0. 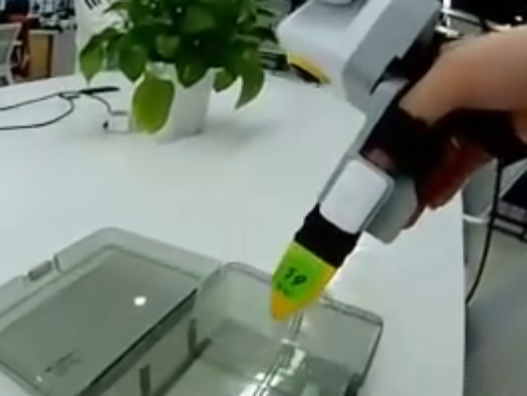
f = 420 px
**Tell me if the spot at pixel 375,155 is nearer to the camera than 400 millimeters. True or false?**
True

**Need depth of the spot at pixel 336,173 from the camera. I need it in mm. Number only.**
185

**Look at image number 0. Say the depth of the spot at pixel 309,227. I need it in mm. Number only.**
193

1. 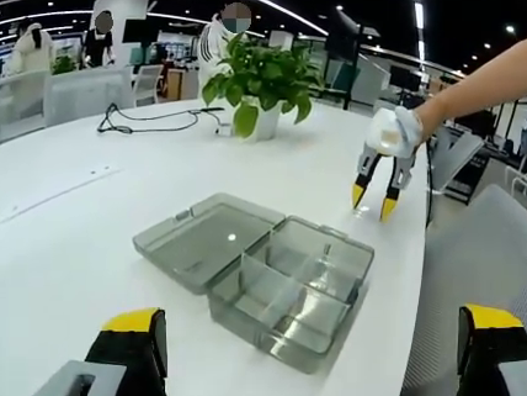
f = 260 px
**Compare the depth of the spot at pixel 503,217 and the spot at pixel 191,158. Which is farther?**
spot at pixel 191,158

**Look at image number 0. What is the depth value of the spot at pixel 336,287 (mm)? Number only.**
367

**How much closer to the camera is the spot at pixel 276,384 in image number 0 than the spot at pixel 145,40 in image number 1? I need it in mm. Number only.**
2725

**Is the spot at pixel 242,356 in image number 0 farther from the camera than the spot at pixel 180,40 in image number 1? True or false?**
False

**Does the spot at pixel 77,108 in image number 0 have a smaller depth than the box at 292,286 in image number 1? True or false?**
False

